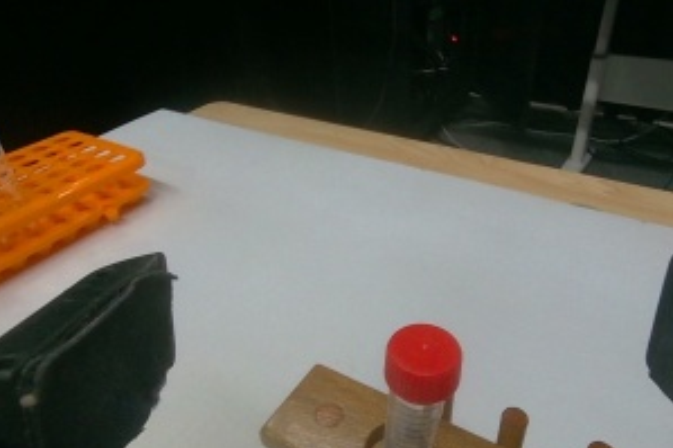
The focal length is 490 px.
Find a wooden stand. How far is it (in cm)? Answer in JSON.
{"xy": [322, 431], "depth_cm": 16.5}
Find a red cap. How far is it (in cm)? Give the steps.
Position in the image: (424, 354)
Opposite edges: (423, 325), (423, 404)
Size in pixels = 404 - 325 = 79 px
True size ≈ 2.2 cm
Depth = focal length * true size / size in pixels = 490 * 2.2 / 79 = 13.6 cm
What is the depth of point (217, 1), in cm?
149.6
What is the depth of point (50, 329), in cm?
6.1
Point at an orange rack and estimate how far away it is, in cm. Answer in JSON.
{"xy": [73, 183], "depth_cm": 40.6}
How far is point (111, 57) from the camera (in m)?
1.233
